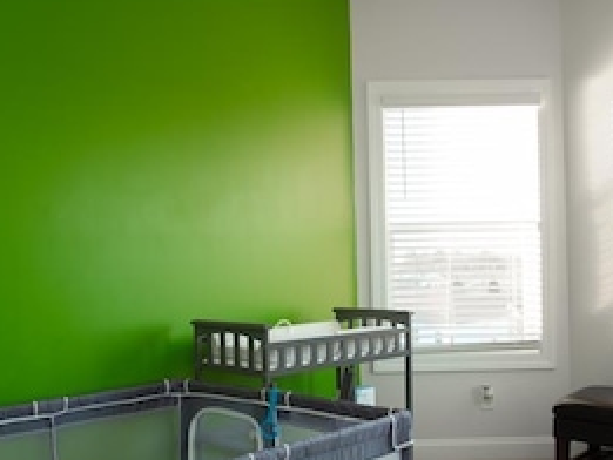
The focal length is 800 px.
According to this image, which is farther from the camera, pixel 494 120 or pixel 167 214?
pixel 494 120

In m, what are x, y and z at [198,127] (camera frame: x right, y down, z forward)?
(-0.47, -0.44, 3.50)

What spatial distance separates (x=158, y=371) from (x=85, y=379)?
0.35 m

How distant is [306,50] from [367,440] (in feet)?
7.62

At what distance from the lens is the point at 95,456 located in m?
2.86

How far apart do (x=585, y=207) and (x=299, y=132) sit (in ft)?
5.05

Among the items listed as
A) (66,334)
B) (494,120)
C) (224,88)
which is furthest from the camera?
(494,120)

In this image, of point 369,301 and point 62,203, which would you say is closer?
point 62,203

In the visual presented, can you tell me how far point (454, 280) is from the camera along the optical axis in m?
4.25

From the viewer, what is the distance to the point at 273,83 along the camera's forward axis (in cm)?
387

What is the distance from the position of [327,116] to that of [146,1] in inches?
46.2

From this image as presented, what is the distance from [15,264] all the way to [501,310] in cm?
254

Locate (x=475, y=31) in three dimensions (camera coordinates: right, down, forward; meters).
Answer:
(0.88, -1.03, 4.30)

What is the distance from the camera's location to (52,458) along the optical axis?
8.93 feet

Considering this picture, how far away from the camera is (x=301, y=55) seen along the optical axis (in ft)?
13.2

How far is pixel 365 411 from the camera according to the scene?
8.22ft

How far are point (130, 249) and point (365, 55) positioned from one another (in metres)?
1.80

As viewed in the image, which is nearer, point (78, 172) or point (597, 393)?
point (78, 172)

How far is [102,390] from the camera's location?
9.81 ft

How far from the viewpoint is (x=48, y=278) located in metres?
2.91

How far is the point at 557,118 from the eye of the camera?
14.1 feet

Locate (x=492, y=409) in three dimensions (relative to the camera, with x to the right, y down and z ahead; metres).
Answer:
(0.98, 0.96, 4.19)

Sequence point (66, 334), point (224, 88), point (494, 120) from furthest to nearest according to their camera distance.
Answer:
point (494, 120), point (224, 88), point (66, 334)
